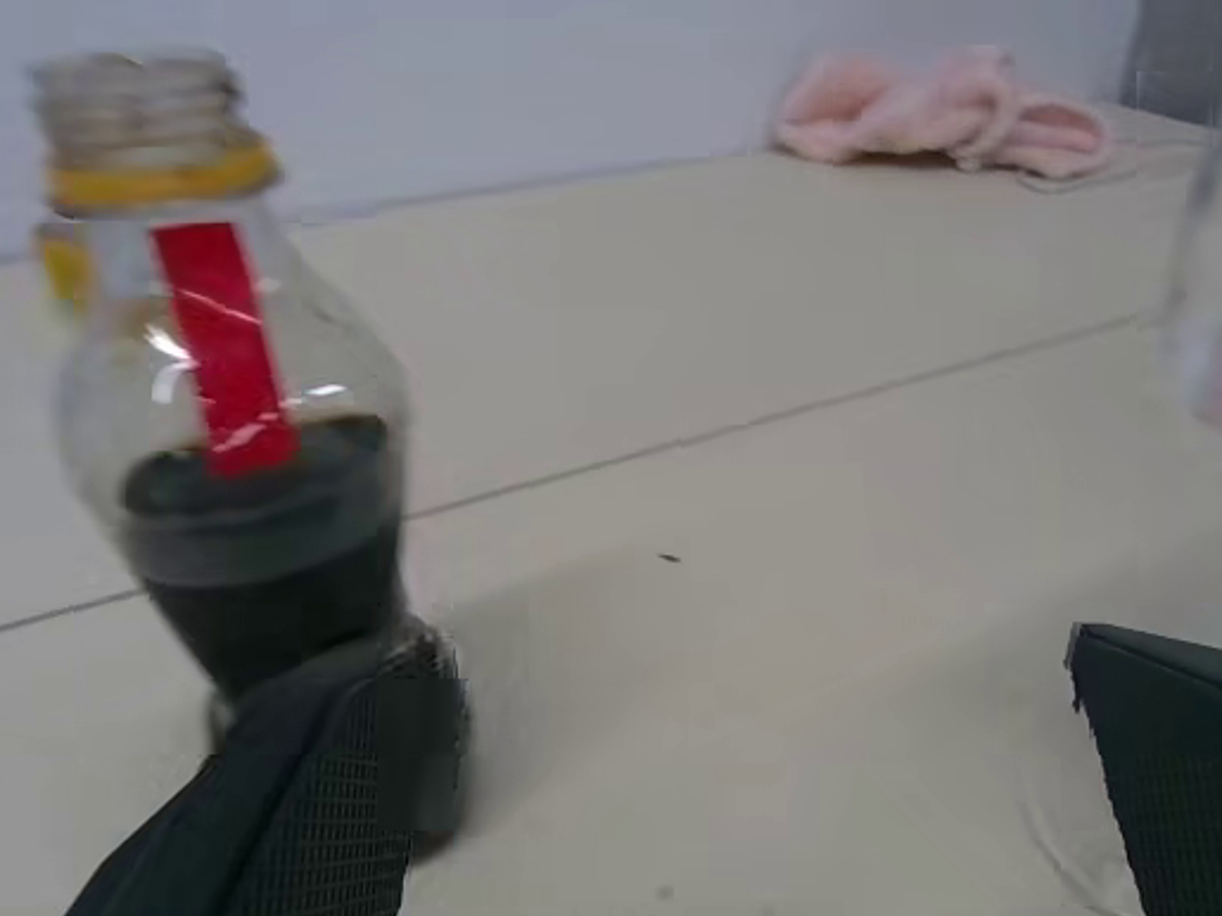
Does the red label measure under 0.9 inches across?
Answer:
yes
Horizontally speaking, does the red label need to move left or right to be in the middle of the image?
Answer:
right
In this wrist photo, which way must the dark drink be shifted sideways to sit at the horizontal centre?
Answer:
right
